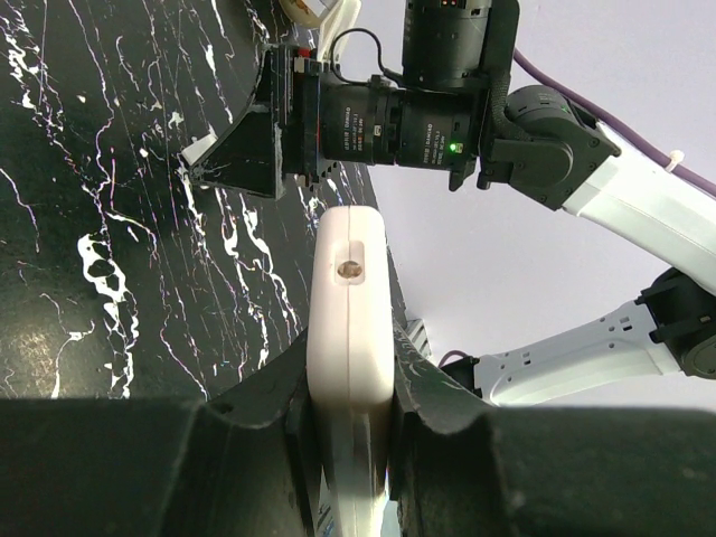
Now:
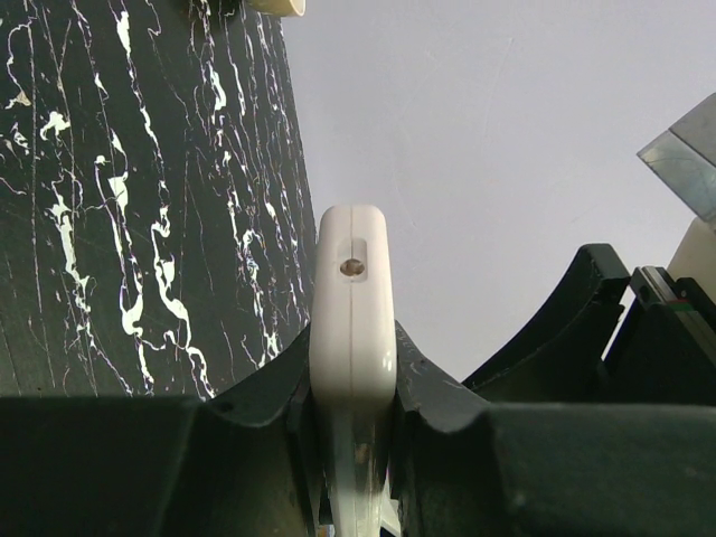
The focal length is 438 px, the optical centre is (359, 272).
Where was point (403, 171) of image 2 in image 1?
hidden
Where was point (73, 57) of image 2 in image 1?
[182, 77]
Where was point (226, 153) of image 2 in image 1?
hidden
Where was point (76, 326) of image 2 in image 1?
[197, 242]
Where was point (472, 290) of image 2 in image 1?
[528, 245]
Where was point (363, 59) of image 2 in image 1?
hidden
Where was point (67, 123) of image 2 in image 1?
[182, 118]
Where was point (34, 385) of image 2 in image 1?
[177, 271]
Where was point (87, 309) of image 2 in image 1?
[203, 233]
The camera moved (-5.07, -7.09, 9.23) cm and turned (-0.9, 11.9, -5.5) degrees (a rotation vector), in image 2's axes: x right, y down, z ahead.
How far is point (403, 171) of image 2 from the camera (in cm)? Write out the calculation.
Match in image 1: hidden, so can't triangulate
Depth ~ 71.1 cm
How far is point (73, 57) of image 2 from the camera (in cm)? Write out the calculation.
Match in image 1: (182, 77)
Lens distortion: small
Without the rotation = (182, 77) rotated by (0.9, -11.9, 5.5) degrees = (86, 23)
Disparity in y = 23 - 57 = -34 px
Pixels from centre = 23 - 272 = -249 px
Depth = (focal length * move down - pixels from centre * move ahead) / disparity = (438 * (-7.09) - (-249) * 9.23) / (-34) = (-3105.42 - (-2298.27)) / (-34) = -807.15 / (-34) = 23.7 cm
